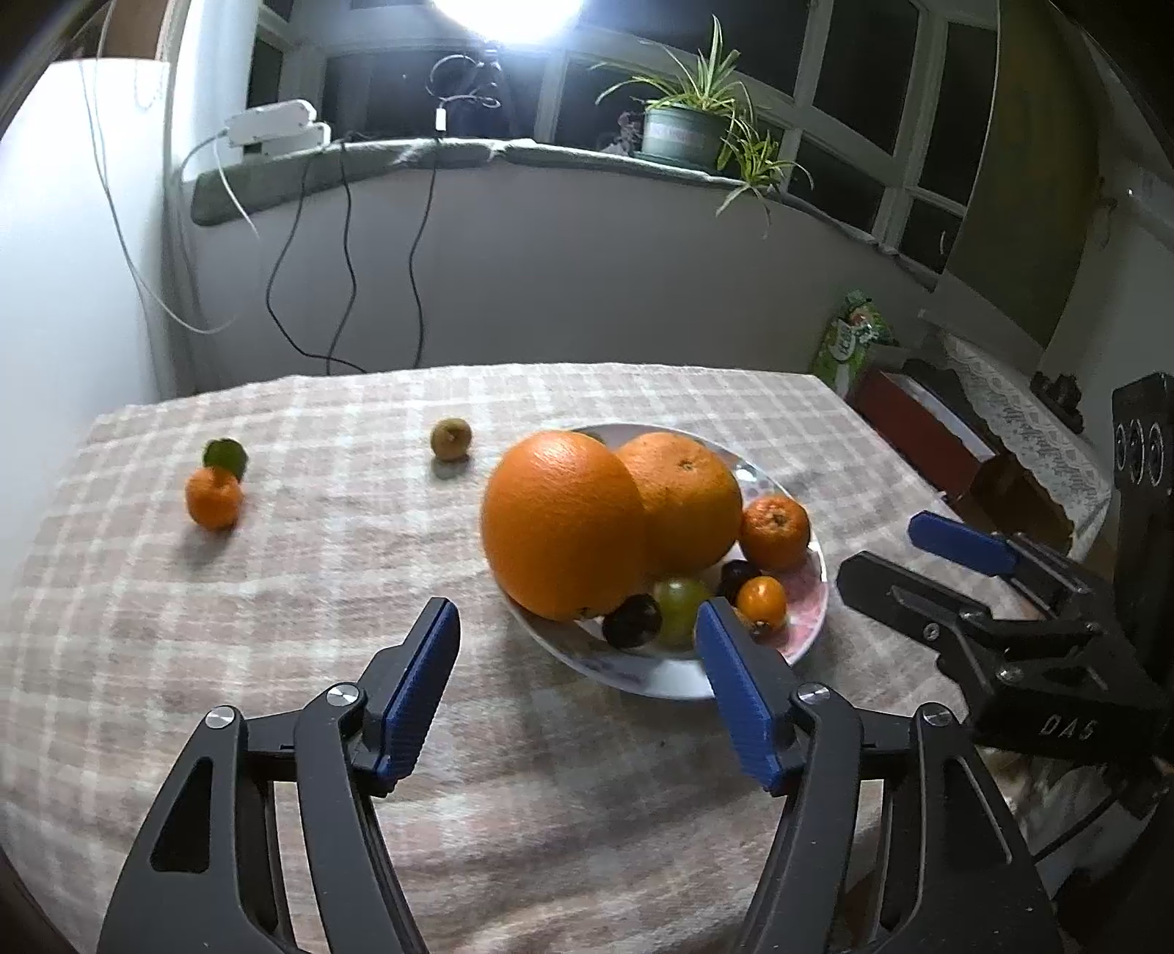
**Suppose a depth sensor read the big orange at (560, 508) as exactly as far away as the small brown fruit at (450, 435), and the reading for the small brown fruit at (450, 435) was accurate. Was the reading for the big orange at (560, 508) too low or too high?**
Too high.

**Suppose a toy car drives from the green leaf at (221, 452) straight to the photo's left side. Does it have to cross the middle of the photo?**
No.

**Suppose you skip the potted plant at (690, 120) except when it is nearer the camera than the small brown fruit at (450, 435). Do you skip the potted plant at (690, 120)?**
Yes.

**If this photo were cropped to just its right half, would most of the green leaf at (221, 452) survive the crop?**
No.

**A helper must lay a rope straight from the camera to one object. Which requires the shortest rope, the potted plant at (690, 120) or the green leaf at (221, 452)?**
The green leaf.

